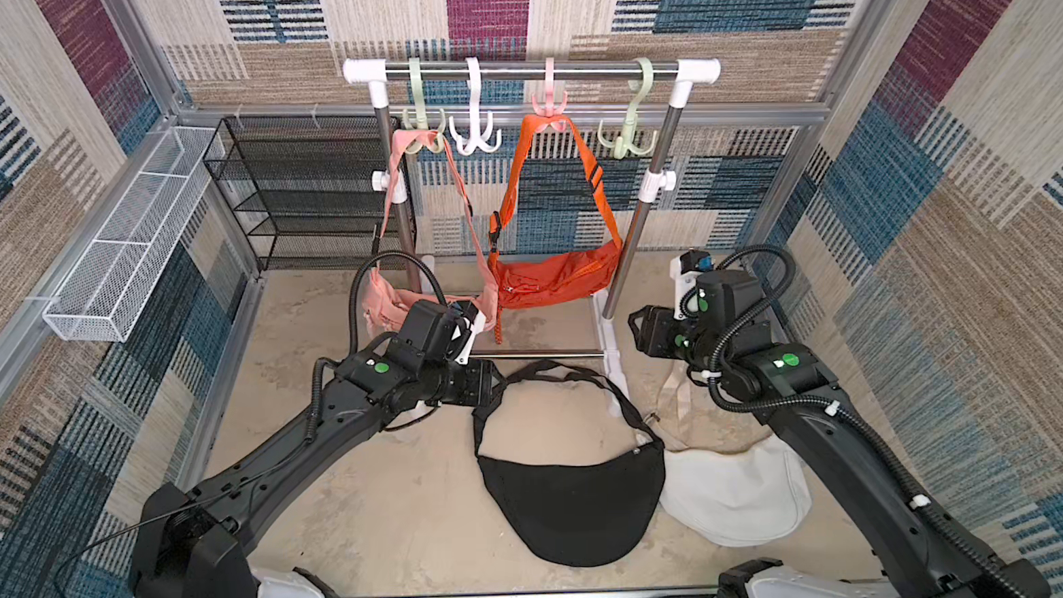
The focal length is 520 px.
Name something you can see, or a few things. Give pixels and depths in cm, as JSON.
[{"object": "black crossbody bag", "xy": [581, 513], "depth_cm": 82.9}, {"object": "black mesh shelf rack", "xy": [315, 177], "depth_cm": 109.2}]
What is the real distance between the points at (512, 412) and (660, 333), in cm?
38.1
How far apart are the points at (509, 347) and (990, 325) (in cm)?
72.8
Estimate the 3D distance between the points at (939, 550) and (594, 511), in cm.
48.5
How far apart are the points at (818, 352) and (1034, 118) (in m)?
0.52
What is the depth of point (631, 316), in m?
0.77
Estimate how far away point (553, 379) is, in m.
1.01
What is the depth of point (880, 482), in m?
0.44
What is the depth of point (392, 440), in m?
0.94
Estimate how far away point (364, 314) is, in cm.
88.8
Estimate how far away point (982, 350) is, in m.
0.68
